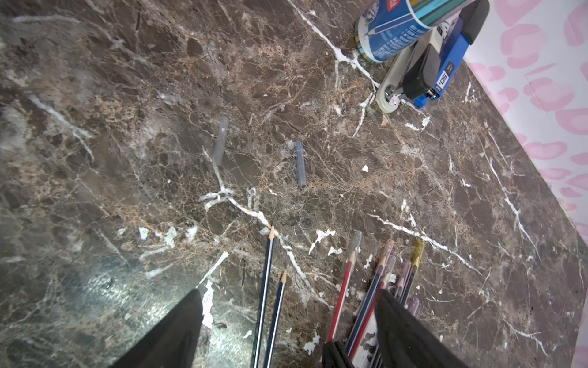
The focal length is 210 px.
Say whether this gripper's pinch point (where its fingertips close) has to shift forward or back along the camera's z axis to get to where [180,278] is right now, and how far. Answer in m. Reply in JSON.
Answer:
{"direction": "forward", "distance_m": 0.101}

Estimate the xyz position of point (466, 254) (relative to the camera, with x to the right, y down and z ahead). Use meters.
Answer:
(0.309, 0.114, 0.354)

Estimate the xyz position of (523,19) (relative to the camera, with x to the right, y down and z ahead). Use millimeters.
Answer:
(371, -240, 323)

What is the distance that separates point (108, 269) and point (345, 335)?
10.53 inches

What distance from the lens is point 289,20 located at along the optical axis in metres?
0.248

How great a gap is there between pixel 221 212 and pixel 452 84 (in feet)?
1.403

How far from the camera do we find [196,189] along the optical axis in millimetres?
204

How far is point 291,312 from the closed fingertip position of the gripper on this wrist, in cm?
16.5

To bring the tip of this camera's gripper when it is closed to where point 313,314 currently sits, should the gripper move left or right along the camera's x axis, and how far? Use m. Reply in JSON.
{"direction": "right", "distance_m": 0.031}

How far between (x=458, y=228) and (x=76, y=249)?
499 mm

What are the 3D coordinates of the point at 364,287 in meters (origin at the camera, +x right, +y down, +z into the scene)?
(0.104, 0.130, 0.274)

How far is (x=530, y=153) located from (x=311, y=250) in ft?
1.904

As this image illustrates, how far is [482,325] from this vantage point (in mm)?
364

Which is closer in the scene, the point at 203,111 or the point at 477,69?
the point at 203,111

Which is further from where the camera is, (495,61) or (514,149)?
(514,149)

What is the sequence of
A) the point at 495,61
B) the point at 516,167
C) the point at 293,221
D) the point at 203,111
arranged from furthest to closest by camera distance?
the point at 516,167
the point at 495,61
the point at 293,221
the point at 203,111

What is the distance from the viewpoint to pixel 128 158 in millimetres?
185

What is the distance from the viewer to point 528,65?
360 millimetres

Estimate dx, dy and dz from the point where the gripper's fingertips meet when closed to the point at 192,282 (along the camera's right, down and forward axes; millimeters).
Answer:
(-92, 40, 105)

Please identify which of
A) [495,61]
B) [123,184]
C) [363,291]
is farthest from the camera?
[495,61]

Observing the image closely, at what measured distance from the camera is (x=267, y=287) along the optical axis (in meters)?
0.221

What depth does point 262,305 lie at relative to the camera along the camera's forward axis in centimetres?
21.8

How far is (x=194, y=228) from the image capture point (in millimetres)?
202

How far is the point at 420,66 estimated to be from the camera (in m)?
0.246

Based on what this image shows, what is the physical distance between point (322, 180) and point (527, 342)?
1.833ft

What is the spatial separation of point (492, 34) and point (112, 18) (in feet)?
1.791

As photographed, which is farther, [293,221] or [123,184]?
[293,221]
